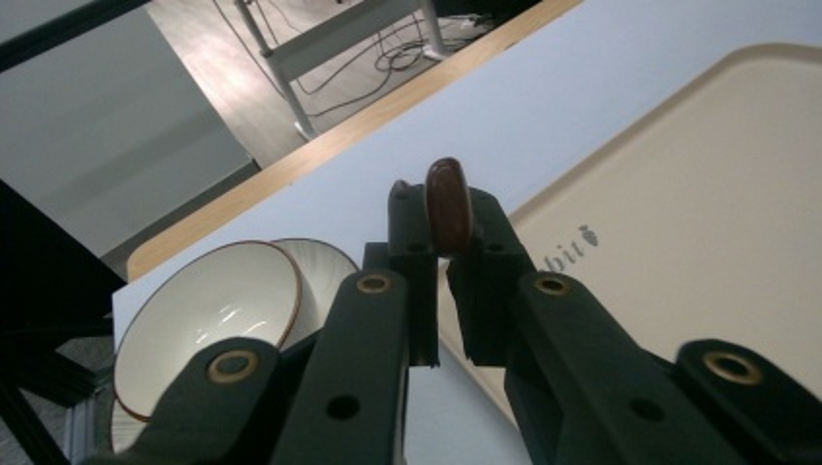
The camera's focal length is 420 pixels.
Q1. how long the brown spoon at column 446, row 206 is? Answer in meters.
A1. I'd put the brown spoon at column 446, row 206 at 0.022m.

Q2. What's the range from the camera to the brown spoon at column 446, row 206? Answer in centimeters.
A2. Looks like 9.4cm.

